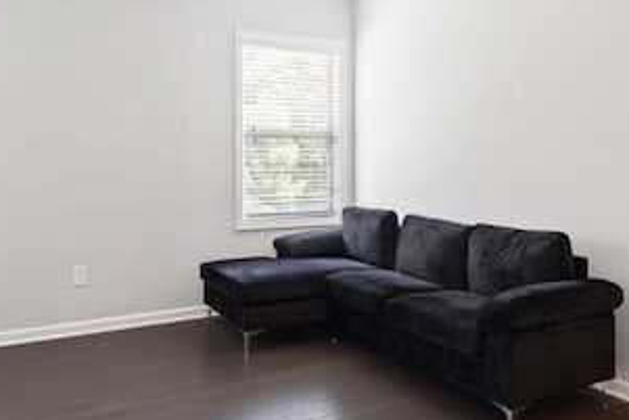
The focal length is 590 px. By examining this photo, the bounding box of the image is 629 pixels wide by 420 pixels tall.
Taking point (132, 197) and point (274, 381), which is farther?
point (132, 197)

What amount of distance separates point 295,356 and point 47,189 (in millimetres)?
2084

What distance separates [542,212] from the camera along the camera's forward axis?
11.4 feet

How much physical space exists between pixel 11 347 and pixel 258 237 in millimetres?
1928

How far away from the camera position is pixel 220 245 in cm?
483

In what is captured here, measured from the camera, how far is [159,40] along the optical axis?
449 cm

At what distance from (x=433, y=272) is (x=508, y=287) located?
65 cm

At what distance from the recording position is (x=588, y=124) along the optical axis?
10.4 feet

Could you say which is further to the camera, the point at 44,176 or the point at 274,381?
the point at 44,176

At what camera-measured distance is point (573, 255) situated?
3196 millimetres

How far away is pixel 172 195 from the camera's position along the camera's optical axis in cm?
462

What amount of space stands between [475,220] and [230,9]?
2.58 meters

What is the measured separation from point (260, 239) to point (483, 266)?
7.12ft

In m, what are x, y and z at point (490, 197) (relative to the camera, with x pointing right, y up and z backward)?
(1.18, 0.09, -3.87)

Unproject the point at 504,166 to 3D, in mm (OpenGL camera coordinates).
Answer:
(1242, 291, -3740)

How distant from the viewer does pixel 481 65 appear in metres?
3.88

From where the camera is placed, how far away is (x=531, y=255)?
311 centimetres

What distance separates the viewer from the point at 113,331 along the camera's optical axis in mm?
4391

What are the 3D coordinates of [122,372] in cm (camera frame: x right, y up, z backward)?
(-111, -94, -356)

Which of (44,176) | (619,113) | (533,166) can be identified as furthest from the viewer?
(44,176)

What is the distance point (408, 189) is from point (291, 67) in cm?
149

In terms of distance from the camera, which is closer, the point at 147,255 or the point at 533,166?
the point at 533,166

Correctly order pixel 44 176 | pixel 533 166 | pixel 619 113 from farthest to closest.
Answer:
pixel 44 176
pixel 533 166
pixel 619 113
